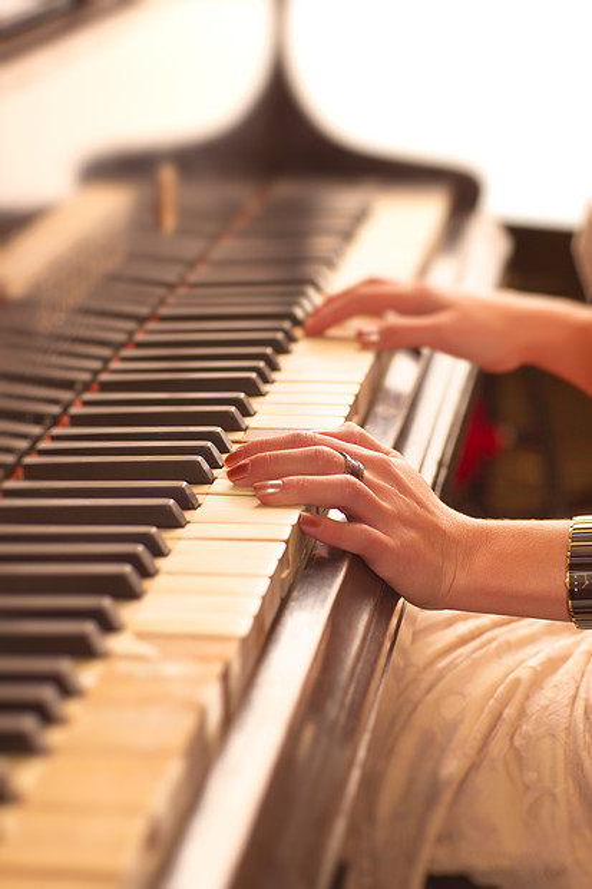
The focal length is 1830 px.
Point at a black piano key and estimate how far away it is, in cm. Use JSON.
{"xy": [118, 468], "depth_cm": 86.3}
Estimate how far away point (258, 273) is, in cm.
118.0
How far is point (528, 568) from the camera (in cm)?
86.2
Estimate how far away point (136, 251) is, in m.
1.123
